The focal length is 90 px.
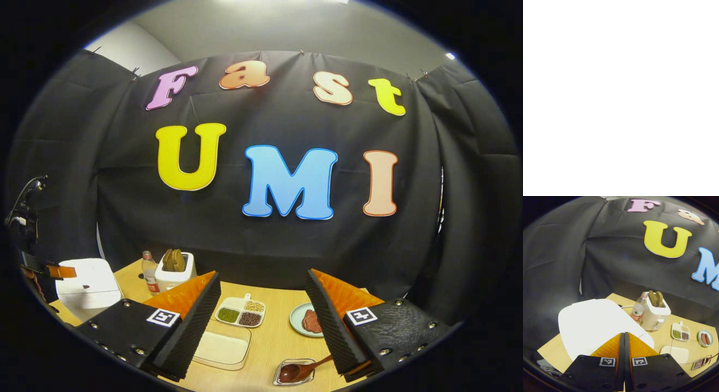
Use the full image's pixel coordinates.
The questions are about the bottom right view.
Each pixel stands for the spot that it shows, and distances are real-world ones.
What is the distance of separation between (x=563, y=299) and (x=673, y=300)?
0.976 m

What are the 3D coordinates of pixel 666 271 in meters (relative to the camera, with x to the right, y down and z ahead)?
(0.331, -0.191, 0.558)

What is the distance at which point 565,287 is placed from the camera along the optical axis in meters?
0.667

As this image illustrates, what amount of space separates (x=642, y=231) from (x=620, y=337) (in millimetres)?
727

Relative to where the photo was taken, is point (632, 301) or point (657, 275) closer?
point (657, 275)

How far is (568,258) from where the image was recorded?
0.580 metres

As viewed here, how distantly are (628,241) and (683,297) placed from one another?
0.667 m

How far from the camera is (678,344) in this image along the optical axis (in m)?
0.390

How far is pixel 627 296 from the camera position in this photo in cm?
79.6

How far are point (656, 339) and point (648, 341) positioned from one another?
11.85 inches

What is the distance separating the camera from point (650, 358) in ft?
0.191

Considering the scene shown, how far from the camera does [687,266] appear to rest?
0.467m

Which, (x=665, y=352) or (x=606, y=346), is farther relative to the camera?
(x=665, y=352)

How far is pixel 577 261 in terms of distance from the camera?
0.666 meters

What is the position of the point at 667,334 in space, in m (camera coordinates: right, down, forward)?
(0.321, 0.316, 0.481)

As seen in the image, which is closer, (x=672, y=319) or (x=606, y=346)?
(x=606, y=346)

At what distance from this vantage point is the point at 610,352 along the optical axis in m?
0.079
